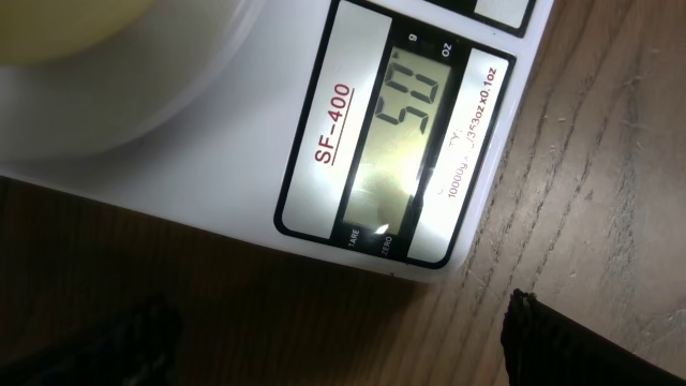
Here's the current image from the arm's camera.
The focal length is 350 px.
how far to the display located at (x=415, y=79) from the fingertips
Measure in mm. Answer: 70 millimetres
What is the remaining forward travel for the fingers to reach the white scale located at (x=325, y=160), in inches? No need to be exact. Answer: 1 inch
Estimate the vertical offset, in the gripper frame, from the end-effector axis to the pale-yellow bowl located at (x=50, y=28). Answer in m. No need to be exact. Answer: Up 0.07 metres
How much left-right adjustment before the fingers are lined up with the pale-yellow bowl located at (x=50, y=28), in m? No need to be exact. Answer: Left 0.06 metres
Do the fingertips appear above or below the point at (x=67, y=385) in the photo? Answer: Above
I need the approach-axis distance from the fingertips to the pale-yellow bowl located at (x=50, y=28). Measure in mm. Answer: 11 millimetres
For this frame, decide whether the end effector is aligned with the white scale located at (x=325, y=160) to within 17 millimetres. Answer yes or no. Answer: No
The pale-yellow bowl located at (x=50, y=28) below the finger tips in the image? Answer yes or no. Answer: No
